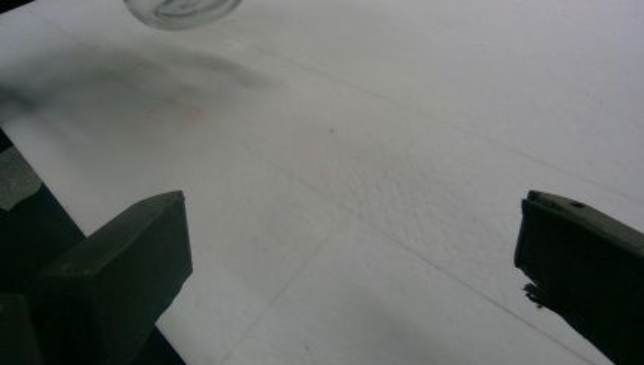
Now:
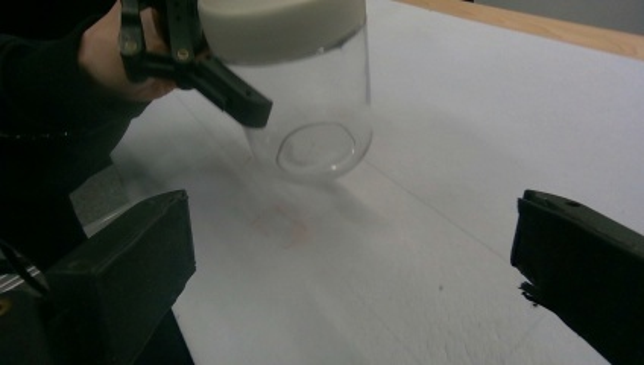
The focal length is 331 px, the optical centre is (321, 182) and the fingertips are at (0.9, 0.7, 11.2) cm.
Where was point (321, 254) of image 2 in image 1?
[218, 127]
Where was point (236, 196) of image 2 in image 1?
[126, 97]
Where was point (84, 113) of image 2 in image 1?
out of view
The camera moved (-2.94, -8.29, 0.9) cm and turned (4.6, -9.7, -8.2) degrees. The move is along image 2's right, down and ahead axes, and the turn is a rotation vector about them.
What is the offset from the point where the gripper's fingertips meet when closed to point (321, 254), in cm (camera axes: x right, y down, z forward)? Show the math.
Same point in image 1: (218, 127)
Lens distortion: small
Without the rotation = (218, 127) rotated by (-4.6, 9.7, 8.2) degrees = (284, 146)
Disparity in y = 146 - 254 = -108 px
Pixels from centre = 146 - 182 = -36 px
Depth = (focal length * move down - pixels from centre * move ahead) / disparity = (331 * (-8.29) - (-36) * 0.9) / (-108) = (-2743.99 - (-32.4)) / (-108) = -2711.59 / (-108) = 25.1 cm
Right of the camera = (x - centre x) * depth / focal length = (321 - 321) * 25.1 / 331 = 0.0 cm
Down from the camera = (y - centre y) * depth / focal length = (254 - 182) * 25.1 / 331 = 5.5 cm
From the fingertips = (right, down, depth) - fingertips = (0.0, 5.5, 25.1) - (0.9, 0.7, 11.2) = (-0.9, 4.8, 13.9) cm
Between the fingers? no
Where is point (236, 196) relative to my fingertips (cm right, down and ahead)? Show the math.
Same point in image 1: (126, 97)
Lens distortion: small
Without the rotation = (126, 97) rotated by (-4.6, 9.7, 8.2) degrees = (209, 110)
Disparity in y = 110 - 196 = -86 px
Pixels from centre = 110 - 182 = -72 px
Depth = (focal length * move down - pixels from centre * move ahead) / disparity = (331 * (-8.29) - (-72) * 0.9) / (-86) = (-2743.99 - (-64.8)) / (-86) = -2679.19 / (-86) = 31.2 cm
Right of the camera = (x - centre x) * depth / focal length = (236 - 321) * 31.2 / 331 = -8.0 cm
Down from the camera = (y - centre y) * depth / focal length = (196 - 182) * 31.2 / 331 = 1.3 cm
From the fingertips = (right, down, depth) - fingertips = (-8.0, 1.3, 31.2) - (0.9, 0.7, 11.2) = (-8.9, 0.6, 20.0) cm
Between the fingers? no
